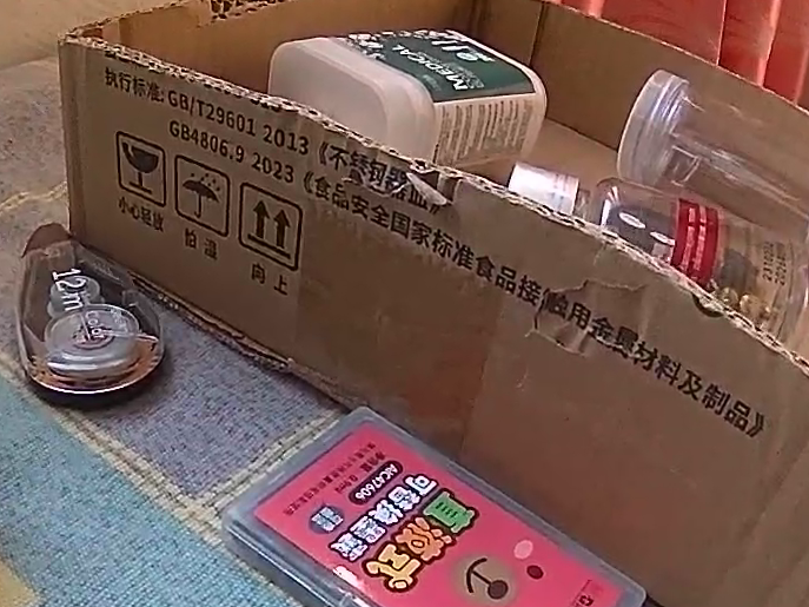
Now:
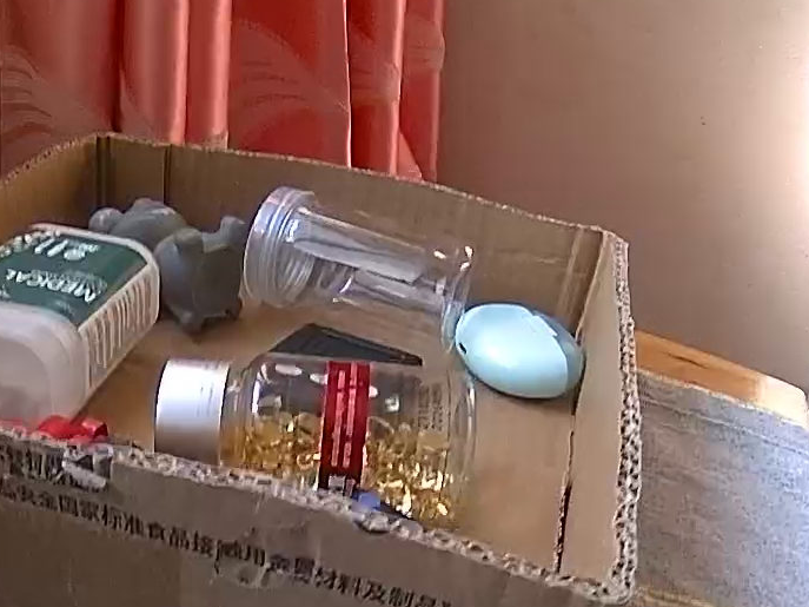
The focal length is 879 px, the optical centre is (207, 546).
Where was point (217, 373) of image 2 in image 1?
[568, 185]
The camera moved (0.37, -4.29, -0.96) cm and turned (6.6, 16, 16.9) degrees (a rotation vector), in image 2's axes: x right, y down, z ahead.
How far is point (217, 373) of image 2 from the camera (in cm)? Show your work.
Match in image 1: (568, 185)
Lens distortion: too large to triangulate
Estimated depth ≈ 25.5 cm
